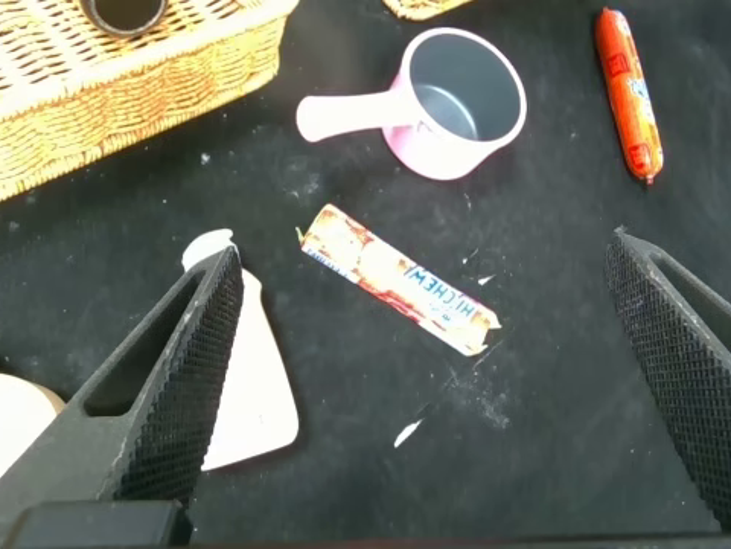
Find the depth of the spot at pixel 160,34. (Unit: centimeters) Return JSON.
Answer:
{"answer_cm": 29}
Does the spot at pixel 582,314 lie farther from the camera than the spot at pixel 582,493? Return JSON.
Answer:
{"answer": true}
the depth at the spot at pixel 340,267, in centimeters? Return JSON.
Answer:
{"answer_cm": 29}
